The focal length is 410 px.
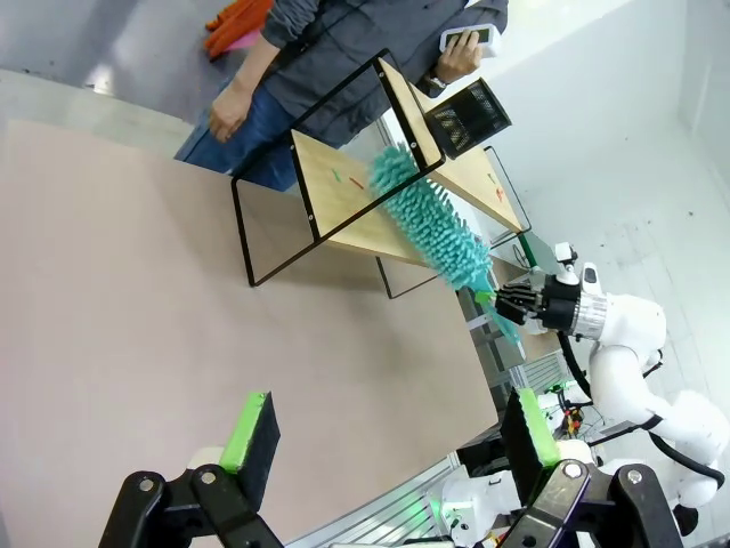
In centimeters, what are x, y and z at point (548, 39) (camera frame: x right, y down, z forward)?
(96.7, -127.2, 177.9)

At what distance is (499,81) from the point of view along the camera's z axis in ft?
6.739

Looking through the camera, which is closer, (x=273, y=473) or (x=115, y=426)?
(x=115, y=426)

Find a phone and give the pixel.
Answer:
(485, 37)

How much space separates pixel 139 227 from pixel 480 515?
100.8 cm

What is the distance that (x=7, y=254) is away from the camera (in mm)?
345

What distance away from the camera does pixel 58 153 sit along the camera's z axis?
439 mm

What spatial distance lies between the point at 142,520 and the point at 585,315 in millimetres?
692

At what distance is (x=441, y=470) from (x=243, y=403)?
744 millimetres

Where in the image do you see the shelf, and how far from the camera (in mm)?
(343, 194), 659 mm

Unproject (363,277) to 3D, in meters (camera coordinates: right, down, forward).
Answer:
(-0.004, -0.005, 0.902)

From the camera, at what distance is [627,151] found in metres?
2.988

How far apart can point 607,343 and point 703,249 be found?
3065 millimetres

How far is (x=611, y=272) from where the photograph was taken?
3036mm

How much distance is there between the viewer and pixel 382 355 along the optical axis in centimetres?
83.8

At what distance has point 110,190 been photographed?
0.492 metres

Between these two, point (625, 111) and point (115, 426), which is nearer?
point (115, 426)

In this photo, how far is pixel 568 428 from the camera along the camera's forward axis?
80.33 inches

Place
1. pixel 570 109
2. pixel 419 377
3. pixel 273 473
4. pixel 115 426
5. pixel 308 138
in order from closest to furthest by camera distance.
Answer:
pixel 115 426, pixel 273 473, pixel 308 138, pixel 419 377, pixel 570 109
